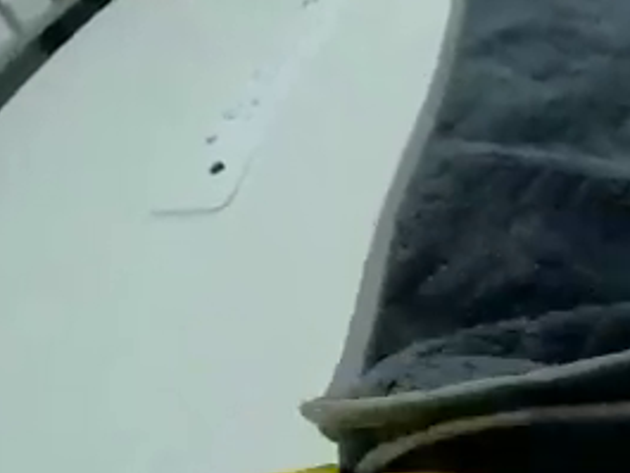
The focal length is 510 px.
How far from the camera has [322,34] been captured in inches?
14.59

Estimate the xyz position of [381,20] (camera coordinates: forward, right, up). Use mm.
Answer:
(352, 48, 162)

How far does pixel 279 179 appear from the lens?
26.4 cm

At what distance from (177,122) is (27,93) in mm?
499

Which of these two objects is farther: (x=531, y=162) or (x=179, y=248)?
(x=179, y=248)

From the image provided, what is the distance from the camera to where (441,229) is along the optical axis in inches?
7.10

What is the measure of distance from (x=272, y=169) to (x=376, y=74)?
9.2cm

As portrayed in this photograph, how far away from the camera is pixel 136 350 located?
0.223 m

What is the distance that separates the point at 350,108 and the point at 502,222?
0.143 m

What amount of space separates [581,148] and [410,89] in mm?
120

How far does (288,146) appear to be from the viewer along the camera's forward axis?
0.281 metres

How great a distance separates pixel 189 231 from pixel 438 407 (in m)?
0.194

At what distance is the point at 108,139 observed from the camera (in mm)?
400

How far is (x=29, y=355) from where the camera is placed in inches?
9.98

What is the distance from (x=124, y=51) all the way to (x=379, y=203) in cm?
49.2

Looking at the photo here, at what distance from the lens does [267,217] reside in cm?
24.7

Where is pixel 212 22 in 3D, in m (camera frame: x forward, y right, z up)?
(0.499, -0.112, 0.228)

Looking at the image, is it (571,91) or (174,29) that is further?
(174,29)

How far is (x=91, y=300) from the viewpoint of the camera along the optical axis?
0.262m

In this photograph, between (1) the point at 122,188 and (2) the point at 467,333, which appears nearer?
(2) the point at 467,333

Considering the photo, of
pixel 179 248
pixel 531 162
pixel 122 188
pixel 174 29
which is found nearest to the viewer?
pixel 531 162

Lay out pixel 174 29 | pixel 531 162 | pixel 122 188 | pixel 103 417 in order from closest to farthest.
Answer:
pixel 531 162 → pixel 103 417 → pixel 122 188 → pixel 174 29

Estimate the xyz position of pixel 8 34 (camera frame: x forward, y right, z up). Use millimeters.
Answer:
(1903, -1445, 937)
